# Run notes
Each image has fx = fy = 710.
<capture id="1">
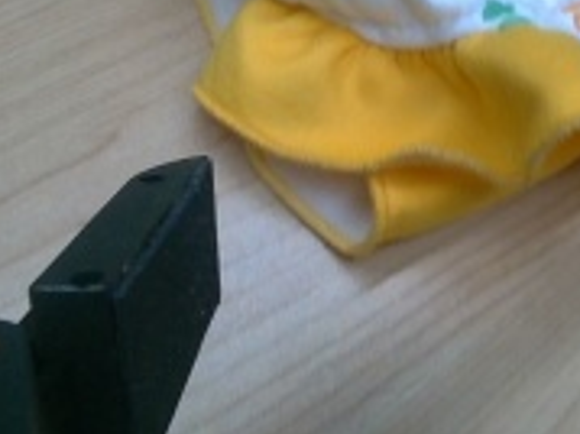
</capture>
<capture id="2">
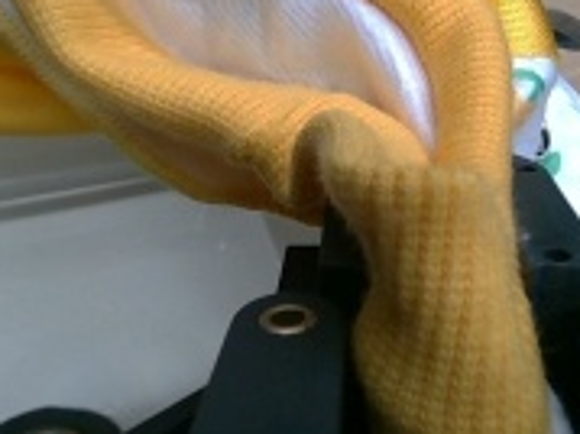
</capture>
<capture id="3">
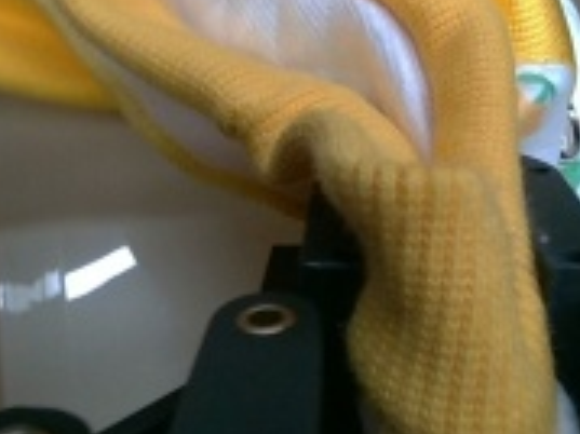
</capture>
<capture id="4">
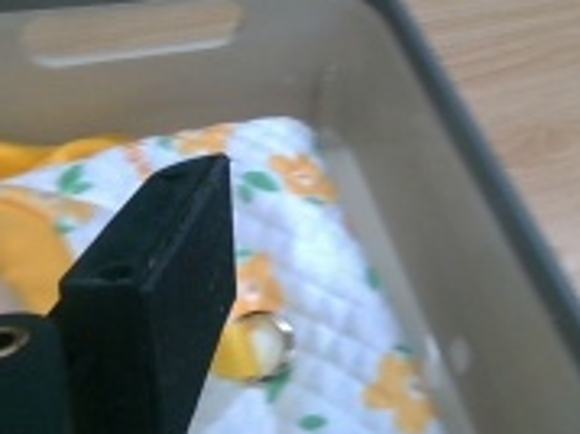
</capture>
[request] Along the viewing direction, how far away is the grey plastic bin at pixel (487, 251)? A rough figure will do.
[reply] 22 cm from the camera.
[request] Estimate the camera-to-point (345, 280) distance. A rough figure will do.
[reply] The depth is 25 cm.
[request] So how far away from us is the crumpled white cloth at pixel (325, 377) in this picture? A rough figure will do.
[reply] Its depth is about 23 cm.
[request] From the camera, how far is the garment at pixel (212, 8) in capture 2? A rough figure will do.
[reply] 10 cm or so.
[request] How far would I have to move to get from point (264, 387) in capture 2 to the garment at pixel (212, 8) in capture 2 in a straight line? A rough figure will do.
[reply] Estimated: 5 cm.
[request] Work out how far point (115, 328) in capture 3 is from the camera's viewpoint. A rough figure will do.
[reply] The depth is 19 cm.
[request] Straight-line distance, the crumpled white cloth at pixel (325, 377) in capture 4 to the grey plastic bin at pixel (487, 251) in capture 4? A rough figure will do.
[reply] Best guess: 7 cm.
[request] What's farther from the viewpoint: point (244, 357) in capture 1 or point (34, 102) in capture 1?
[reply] The more distant is point (34, 102) in capture 1.
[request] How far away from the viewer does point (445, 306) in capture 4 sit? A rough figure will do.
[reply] I'd estimate 26 cm.
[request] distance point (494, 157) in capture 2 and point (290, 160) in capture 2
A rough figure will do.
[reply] Approximately 2 cm.
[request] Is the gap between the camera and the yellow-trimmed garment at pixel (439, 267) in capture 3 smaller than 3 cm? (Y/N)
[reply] N
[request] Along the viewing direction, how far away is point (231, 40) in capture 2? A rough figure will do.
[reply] 10 cm.
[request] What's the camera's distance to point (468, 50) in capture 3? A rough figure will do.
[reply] Roughly 8 cm.
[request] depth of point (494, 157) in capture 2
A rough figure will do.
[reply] Approximately 8 cm.
